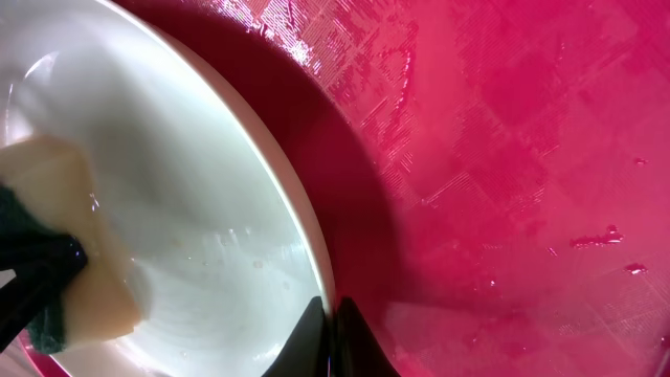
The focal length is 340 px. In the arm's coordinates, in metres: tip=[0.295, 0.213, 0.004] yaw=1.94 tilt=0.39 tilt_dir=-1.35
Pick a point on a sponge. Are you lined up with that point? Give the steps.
Sponge: pixel (49, 205)
Going straight down, the gripper lands at: (346, 285)
Offset right in the picture ≈ -0.125 m
Offset up in the picture ≈ 0.010 m
Picture right, in the arm's axes = (cos(yaw), sin(yaw)) = (cos(1.94), sin(1.94)) = (-0.361, 0.933)
Picture up, in the arm's axes = (-sin(yaw), cos(yaw)) = (-0.933, -0.361)
Move = offset right × picture right + offset up × picture up = -0.125 × (-0.361, 0.933) + 0.010 × (-0.933, -0.361) = (0.036, -0.120) m
Goal = tip + move = (0.295, 0.213) + (0.036, -0.120) = (0.331, 0.093) m
Length of the move = √(0.036² + (-0.120)²) = 0.125 m
Lined up (within 0.02 m)? 0.125 ≥ 0.02, so no
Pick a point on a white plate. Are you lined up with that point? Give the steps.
White plate: pixel (203, 200)
Going straight down, the gripper lands at: (346, 285)
Offset right in the picture ≈ -0.051 m
Offset up in the picture ≈ 0.021 m
Picture right, in the arm's axes = (cos(yaw), sin(yaw)) = (cos(1.94), sin(1.94)) = (-0.361, 0.933)
Picture up, in the arm's axes = (-sin(yaw), cos(yaw)) = (-0.933, -0.361)
Move = offset right × picture right + offset up × picture up = -0.051 × (-0.361, 0.933) + 0.021 × (-0.933, -0.361) = (-0.001, -0.055) m
Goal = tip + move = (0.295, 0.213) + (-0.001, -0.055) = (0.294, 0.158) m
Length of the move = √((-0.001)² + (-0.055)²) = 0.055 m
Lined up (within 0.02 m)? 0.055 ≥ 0.02, so no
